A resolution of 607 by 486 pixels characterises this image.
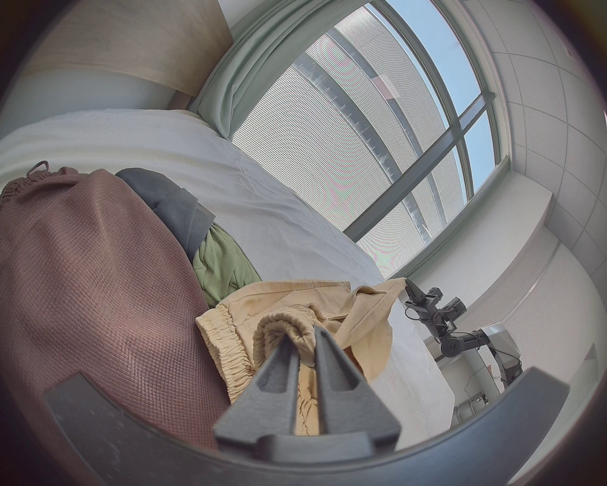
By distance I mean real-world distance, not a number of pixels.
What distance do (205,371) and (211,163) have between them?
0.490 m

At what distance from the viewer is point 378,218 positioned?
1411 millimetres

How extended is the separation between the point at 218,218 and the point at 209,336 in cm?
21.9

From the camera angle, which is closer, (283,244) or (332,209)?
(283,244)

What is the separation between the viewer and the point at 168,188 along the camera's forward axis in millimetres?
164

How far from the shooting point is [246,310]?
169 mm

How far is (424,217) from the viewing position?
5.131 feet

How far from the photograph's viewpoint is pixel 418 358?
545 mm

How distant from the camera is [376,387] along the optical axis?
0.842 feet

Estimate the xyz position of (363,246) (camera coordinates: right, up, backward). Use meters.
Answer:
(0.613, -0.029, -1.615)

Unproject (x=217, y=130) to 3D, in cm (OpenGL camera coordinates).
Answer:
(-47.0, 61.7, -72.1)

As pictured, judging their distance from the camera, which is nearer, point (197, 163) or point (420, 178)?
point (197, 163)

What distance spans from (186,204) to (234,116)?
0.905 m

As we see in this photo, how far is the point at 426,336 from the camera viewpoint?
144.3cm

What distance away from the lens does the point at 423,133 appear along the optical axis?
1.108 metres

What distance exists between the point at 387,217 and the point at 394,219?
0.111 metres

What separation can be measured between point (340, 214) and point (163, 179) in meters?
1.396

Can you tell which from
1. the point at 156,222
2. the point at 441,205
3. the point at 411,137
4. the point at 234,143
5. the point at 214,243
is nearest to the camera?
the point at 156,222

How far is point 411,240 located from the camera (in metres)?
1.713

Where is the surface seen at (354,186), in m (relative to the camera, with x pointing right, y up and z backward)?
(0.436, 0.487, -1.308)

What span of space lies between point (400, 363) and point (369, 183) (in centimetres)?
132.5

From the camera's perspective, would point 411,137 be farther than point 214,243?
Yes

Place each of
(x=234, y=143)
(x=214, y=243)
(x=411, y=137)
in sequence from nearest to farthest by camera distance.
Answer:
(x=214, y=243), (x=234, y=143), (x=411, y=137)
